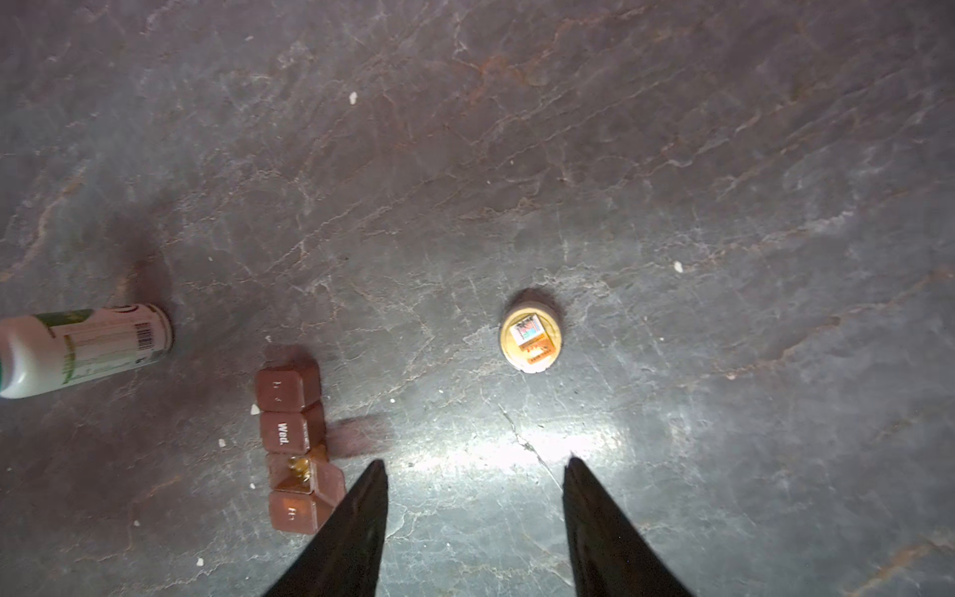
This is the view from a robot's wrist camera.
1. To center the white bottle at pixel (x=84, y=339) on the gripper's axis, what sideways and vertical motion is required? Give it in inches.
Go 10.6 in left and 1.9 in down.
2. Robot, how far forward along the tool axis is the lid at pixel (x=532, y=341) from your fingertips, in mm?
Roughly 106 mm ahead of the tips.
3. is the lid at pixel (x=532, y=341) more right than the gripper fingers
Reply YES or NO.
YES
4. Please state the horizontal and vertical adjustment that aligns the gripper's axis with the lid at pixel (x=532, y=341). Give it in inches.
The gripper should go 1.5 in right and 1.2 in down.
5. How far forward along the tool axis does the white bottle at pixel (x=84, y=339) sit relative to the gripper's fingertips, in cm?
Around 13.7 cm to go.
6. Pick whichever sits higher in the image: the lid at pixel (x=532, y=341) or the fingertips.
In the image, the lid at pixel (x=532, y=341) appears higher than the fingertips.
